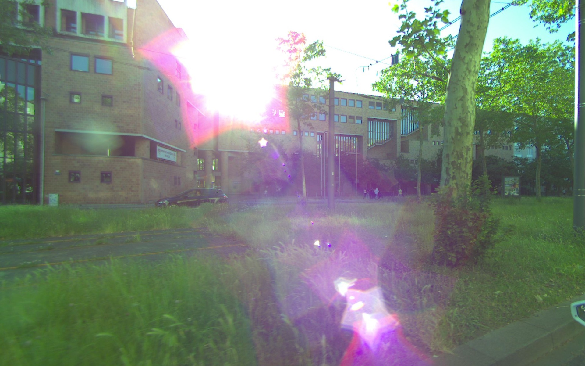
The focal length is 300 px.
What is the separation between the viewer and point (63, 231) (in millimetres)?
9156

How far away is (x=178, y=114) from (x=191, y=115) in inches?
233

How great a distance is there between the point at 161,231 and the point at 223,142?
46858 mm

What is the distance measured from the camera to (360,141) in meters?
63.8

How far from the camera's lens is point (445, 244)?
449cm

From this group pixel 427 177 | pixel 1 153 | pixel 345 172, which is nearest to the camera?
pixel 1 153

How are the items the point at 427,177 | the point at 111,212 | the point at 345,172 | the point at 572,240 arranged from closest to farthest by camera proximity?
the point at 572,240, the point at 111,212, the point at 345,172, the point at 427,177

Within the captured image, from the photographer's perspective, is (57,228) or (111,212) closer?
(57,228)

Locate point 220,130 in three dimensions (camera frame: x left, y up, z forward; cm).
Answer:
(1345, 943, 5417)

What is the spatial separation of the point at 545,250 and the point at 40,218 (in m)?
13.1

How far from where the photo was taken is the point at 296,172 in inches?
2005

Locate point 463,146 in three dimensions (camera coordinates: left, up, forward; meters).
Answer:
(-2.67, 0.59, 4.74)

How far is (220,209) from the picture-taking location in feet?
45.7

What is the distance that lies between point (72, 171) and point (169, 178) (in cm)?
946

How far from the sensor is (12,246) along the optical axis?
6.98 m

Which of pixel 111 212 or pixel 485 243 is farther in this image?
pixel 111 212

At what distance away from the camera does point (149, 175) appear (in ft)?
96.9

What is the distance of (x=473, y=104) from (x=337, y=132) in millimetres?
59277

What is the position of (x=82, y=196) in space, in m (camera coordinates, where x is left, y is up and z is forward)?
(18.60, -0.93, 26.30)

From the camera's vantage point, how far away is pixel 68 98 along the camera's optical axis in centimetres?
2595

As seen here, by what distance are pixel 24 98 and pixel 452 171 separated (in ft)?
108

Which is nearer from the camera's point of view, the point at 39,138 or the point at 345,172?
the point at 39,138

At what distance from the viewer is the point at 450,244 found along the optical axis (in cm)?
440
